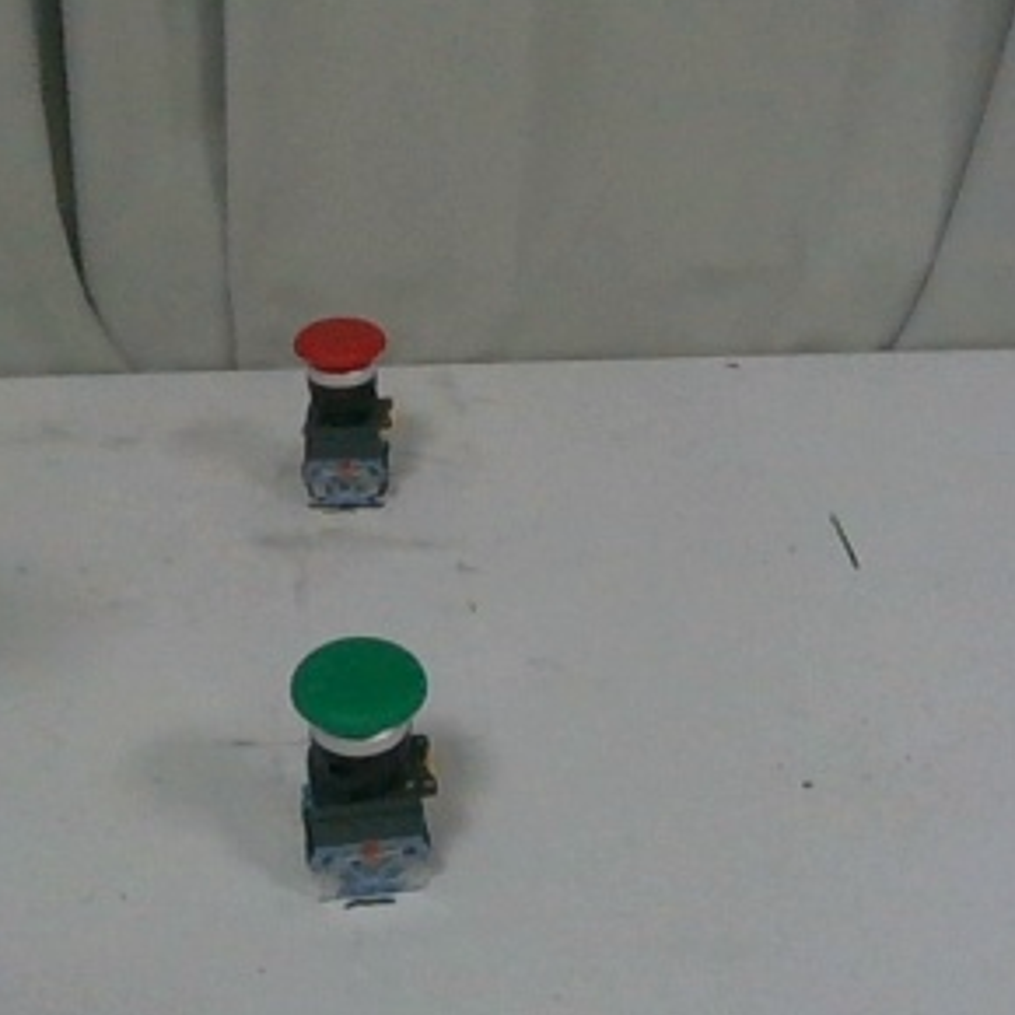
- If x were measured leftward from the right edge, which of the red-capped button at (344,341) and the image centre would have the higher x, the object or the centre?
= the object
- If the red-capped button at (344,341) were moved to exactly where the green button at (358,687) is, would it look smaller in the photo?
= no
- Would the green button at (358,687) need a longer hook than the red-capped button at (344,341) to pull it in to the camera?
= no
